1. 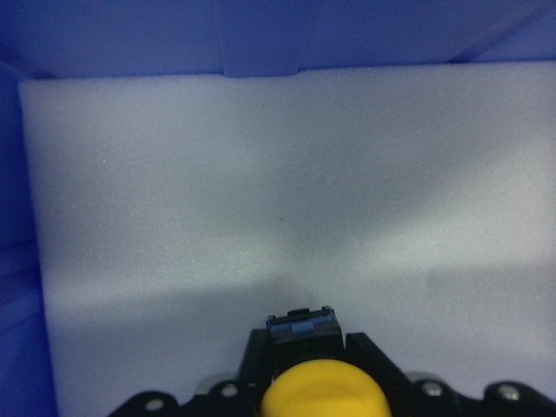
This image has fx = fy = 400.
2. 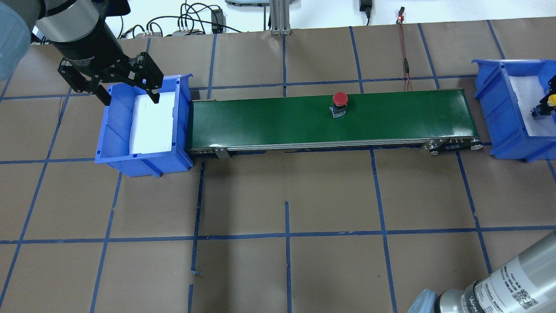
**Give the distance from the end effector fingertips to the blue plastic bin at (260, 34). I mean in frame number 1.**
12.2 cm

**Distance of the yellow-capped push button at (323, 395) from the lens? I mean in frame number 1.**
11.0 cm

